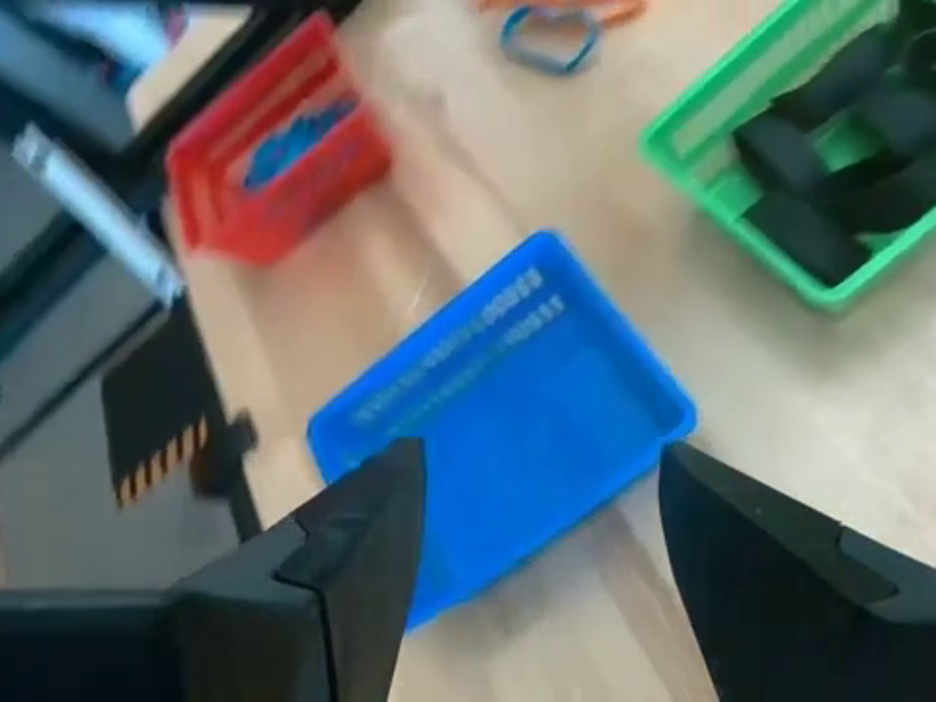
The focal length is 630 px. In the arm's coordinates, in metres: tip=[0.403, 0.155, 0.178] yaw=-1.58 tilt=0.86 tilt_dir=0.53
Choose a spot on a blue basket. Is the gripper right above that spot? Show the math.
Blue basket: at (506, 418)
Where the gripper would land: (743, 531)
Gap right in the image ~ -0.106 m
Gap up in the image ~ 0.059 m
Image right, in the arm's axes = (cos(yaw), sin(yaw)) = (cos(-1.58), sin(-1.58)) = (-0.009, -1.000)
Image up, in the arm's axes = (-sin(yaw), cos(yaw)) = (1.000, -0.009)
Move = gap right * image right + gap up * image up = -0.106 * (-0.009, -1.000) + 0.059 * (1.000, -0.009) = (0.060, 0.105) m
Goal = tip + move = (0.403, 0.155) + (0.060, 0.105) = (0.463, 0.260) m
Distance to move = sqrt(0.060**2 + 0.105**2) = 0.121 m
Lined up (within 0.02 m)? 0.121 >= 0.02, so no
